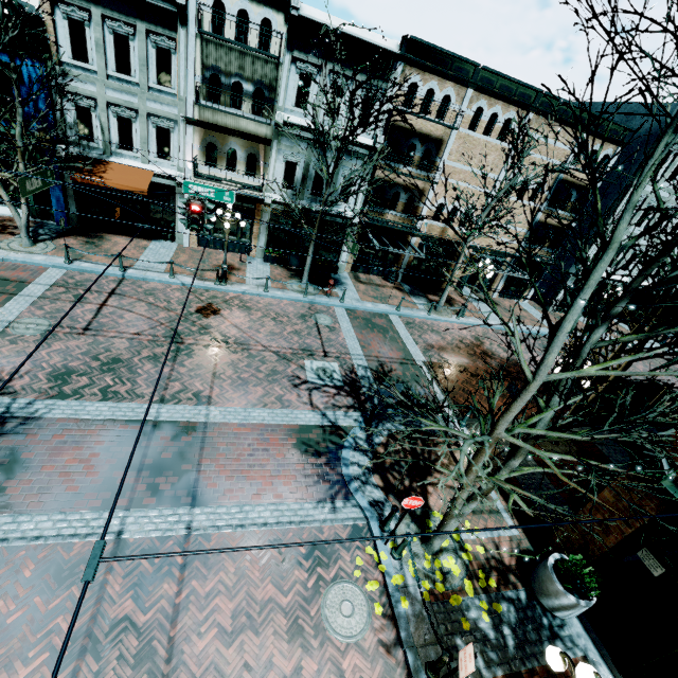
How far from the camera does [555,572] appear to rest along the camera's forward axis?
7.64 m

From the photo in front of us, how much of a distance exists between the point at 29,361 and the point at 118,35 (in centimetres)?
1413

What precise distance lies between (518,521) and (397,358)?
747cm

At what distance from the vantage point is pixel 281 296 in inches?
666

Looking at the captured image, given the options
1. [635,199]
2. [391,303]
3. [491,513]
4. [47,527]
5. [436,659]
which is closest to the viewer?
[635,199]

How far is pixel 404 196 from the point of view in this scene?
20000 mm

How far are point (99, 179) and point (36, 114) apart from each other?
3.46m

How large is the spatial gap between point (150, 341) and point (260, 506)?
285 inches

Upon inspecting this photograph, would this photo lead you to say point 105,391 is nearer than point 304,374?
Yes

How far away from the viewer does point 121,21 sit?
14.0 meters

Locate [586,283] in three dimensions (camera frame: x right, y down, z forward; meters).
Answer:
(3.04, -0.68, 4.16)

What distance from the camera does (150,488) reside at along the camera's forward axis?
7.79 metres

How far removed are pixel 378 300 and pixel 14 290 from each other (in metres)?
15.9

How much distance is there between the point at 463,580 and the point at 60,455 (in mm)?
9746

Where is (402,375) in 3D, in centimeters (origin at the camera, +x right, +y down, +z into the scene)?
(263, 153, 1415)

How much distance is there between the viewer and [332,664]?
609cm

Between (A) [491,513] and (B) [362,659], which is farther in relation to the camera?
(A) [491,513]

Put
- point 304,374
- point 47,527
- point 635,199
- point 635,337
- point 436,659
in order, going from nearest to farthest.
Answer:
point 635,199 → point 635,337 → point 436,659 → point 47,527 → point 304,374

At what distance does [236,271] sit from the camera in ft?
59.0

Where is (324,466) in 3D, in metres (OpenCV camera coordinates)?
(-0.40, 3.57, 9.49)

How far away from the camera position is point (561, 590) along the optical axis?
23.8 feet

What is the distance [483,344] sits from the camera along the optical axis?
733 inches

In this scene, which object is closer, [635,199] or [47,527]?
[635,199]
